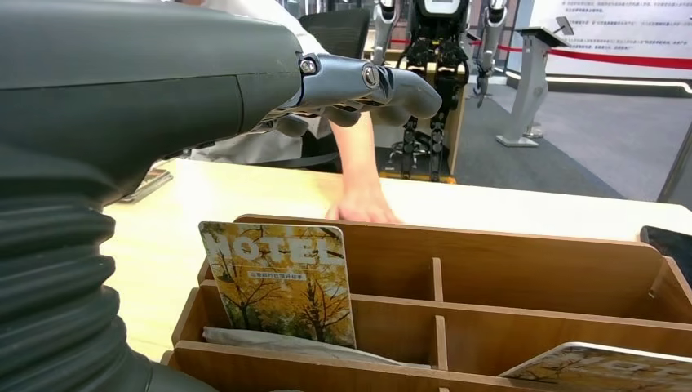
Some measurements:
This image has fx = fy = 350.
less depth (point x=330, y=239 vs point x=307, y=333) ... point x=330, y=239
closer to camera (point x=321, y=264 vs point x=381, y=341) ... point x=321, y=264
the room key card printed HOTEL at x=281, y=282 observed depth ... 12.3 centimeters
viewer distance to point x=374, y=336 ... 13.6 centimeters
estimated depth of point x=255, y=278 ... 12.4 centimeters
